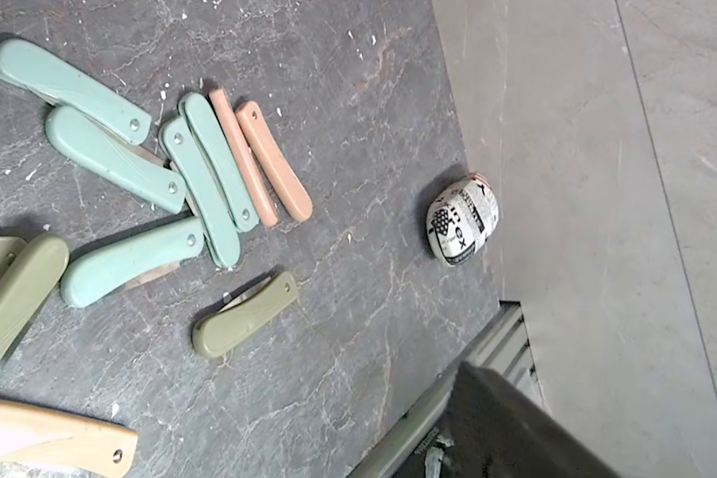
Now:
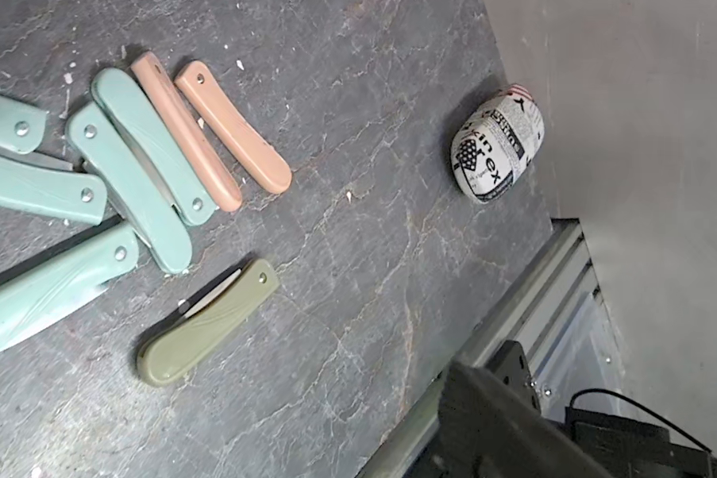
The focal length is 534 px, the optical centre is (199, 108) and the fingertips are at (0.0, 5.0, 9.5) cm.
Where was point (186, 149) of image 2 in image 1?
[242, 168]
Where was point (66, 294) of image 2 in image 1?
[152, 263]
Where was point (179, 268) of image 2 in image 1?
[227, 265]
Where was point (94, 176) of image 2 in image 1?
[178, 174]
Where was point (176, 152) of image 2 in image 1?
[234, 169]
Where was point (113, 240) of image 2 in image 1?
[188, 228]
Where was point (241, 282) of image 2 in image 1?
[271, 287]
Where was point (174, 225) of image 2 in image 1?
[228, 228]
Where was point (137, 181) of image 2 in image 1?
[206, 186]
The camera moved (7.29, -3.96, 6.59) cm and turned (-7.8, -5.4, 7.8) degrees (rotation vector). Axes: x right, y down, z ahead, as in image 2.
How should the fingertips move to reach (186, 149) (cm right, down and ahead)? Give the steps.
Match in image 1: (242, 168)
Lens distortion: small
Corrected for the turn = (242, 168) rotated by (7.8, 5.4, -7.8) degrees = (296, 86)
Shift in x = 296 - 186 = 110 px
Pixels from centre = 296 - 199 = 97 px
Depth = (focal length * move right - pixels from centre * move ahead) / shift = (534 * 7.29 - 97 * 6.59) / 110 = (3892.86 - 639.23) / 110 = 3253.63 / 110 = 29.6 cm
Right of the camera: about -0.7 cm
Down from the camera: about 2.1 cm
Offset = (right, down, depth) - fingertips = (-0.7, 2.1, 29.6) - (0.0, 5.0, 9.5) = (-0.7, -2.9, 20.1) cm
Between the fingers? no
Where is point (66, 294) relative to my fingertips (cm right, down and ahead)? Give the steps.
Match in image 1: (152, 263)
Lens distortion: small
Corrected for the turn = (152, 263) rotated by (7.8, 5.4, -7.8) degrees = (219, 188)
Shift in x = 219 - 66 = 153 px
Pixels from centre = 219 - 199 = 20 px
Depth = (focal length * move right - pixels from centre * move ahead) / shift = (534 * 7.29 - 20 * 6.59) / 153 = (3892.86 - 131.8) / 153 = 3761.06 / 153 = 24.6 cm
Right of the camera: about -6.2 cm
Down from the camera: about 8.0 cm
Offset = (right, down, depth) - fingertips = (-6.2, 8.0, 24.6) - (0.0, 5.0, 9.5) = (-6.2, 3.0, 15.1) cm
Between the fingers? no
